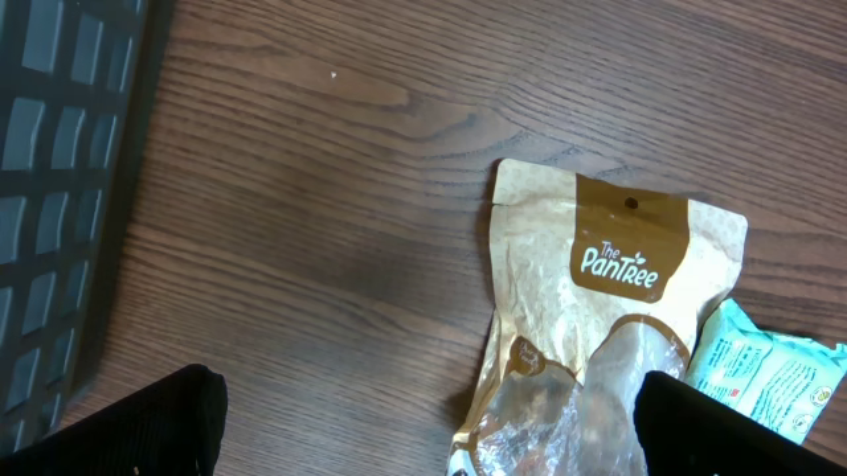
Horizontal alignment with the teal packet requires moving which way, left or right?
I'm going with right.
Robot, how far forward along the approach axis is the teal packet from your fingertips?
Roughly 112 mm ahead of the tips.
